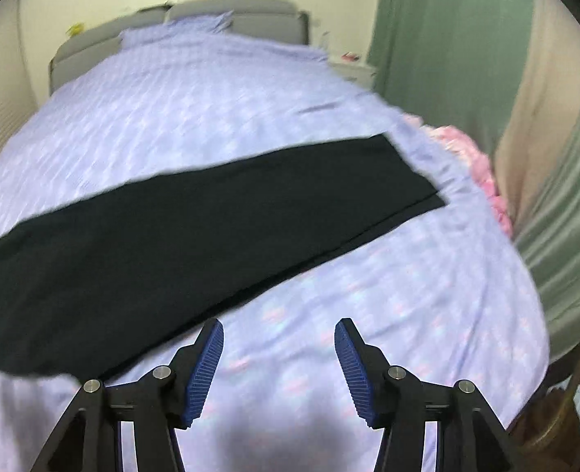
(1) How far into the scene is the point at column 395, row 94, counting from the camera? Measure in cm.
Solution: 147.7
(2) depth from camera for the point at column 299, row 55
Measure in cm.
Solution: 114.3
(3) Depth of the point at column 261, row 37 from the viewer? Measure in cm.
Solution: 126.5
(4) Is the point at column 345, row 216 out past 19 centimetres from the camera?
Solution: Yes.
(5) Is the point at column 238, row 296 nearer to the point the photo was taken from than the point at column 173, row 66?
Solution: Yes.
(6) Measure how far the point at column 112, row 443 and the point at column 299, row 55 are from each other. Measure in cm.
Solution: 152.9
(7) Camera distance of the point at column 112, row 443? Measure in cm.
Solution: 4.1
